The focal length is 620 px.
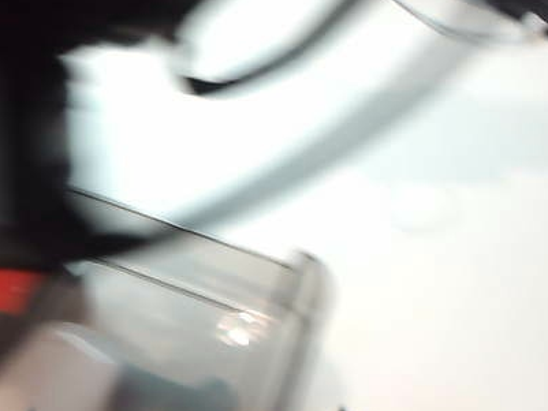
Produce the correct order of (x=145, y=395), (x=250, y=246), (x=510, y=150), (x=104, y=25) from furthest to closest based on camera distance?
(x=510, y=150) > (x=250, y=246) > (x=145, y=395) > (x=104, y=25)

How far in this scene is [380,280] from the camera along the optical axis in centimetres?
34.7

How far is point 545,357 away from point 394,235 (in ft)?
0.327

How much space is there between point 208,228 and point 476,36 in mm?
286

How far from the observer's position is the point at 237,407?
0.962ft

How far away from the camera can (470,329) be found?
336 millimetres

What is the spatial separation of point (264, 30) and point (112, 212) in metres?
0.200

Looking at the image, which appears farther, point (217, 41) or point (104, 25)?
point (217, 41)

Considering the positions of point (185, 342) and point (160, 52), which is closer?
point (185, 342)

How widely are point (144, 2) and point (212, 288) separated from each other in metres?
0.218

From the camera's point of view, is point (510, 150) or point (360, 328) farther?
point (510, 150)

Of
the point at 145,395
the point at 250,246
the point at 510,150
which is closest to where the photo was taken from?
the point at 145,395

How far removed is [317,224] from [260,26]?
0.184 meters

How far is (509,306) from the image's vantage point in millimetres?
348

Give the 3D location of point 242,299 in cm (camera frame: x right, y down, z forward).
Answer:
(-1.7, 5.0, 32.8)

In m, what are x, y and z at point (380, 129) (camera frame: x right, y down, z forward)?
(0.072, -0.052, 0.419)

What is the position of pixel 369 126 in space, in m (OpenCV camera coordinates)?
(0.064, -0.054, 0.420)

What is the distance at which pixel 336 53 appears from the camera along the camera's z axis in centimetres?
46.1

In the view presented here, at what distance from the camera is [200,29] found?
45.6 cm

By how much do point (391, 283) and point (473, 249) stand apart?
5.9 cm

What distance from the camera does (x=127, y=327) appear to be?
0.309 metres

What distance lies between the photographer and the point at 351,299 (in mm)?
337

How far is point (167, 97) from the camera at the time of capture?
0.410 m
